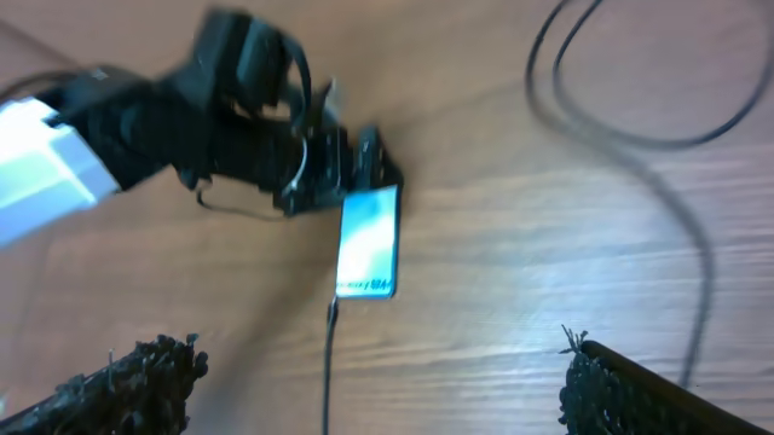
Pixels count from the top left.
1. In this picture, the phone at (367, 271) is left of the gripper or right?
left
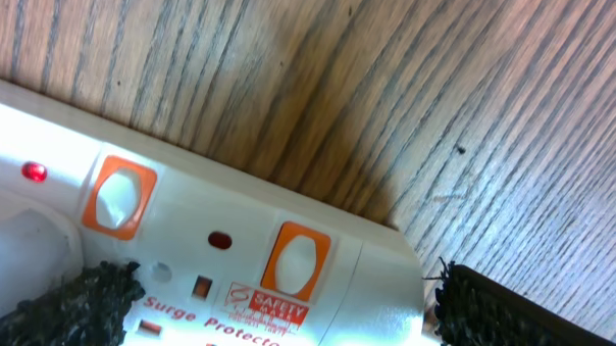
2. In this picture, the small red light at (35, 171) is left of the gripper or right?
left
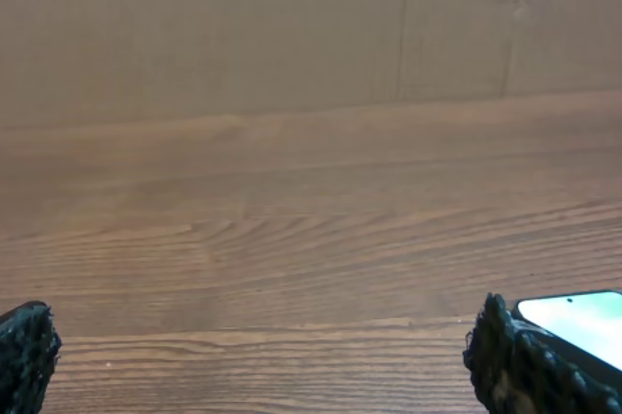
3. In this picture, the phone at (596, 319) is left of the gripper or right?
right
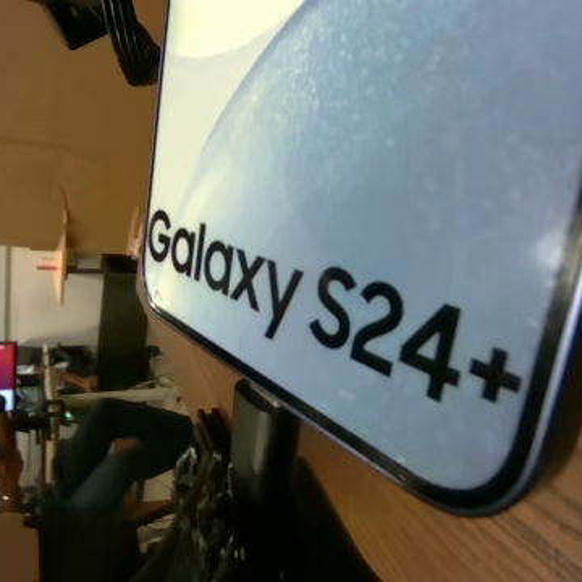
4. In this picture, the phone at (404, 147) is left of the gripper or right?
right
